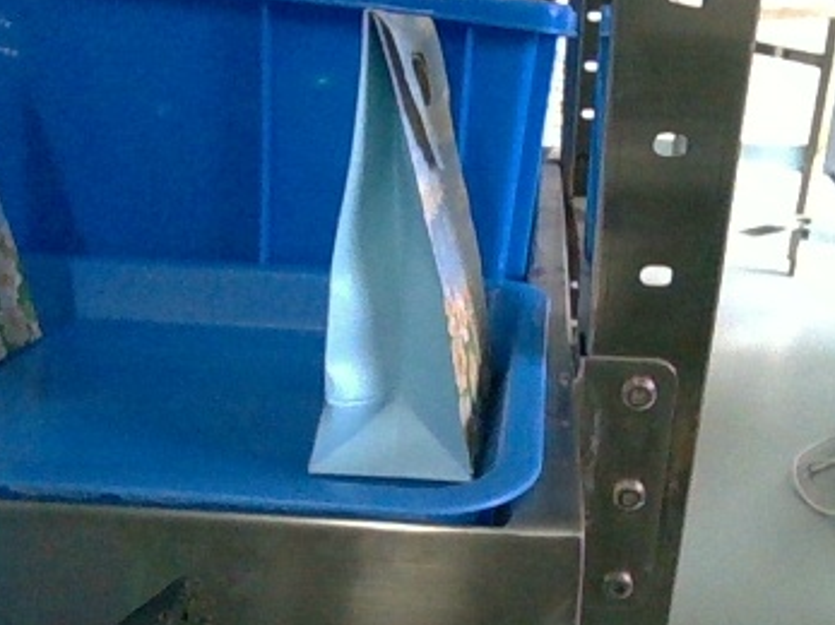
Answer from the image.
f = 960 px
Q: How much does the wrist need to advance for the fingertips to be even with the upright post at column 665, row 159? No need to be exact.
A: About 11 in.
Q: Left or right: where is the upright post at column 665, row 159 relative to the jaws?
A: Right.
